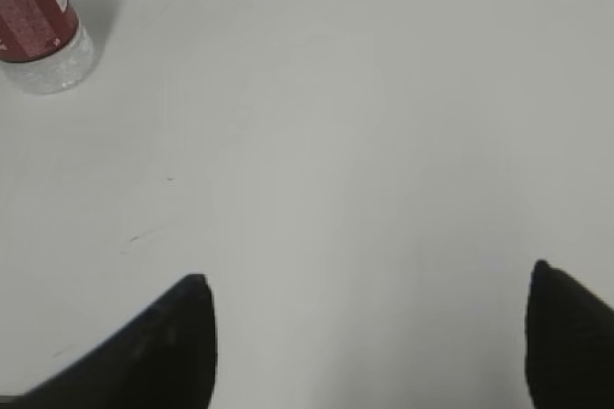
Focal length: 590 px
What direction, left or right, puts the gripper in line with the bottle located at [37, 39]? Left, that's it.
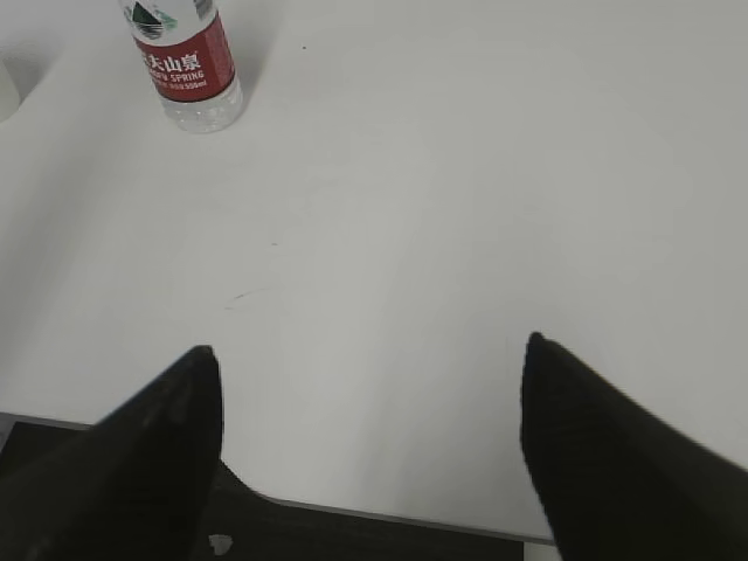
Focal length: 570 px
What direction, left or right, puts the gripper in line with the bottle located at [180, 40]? Left, that's it.
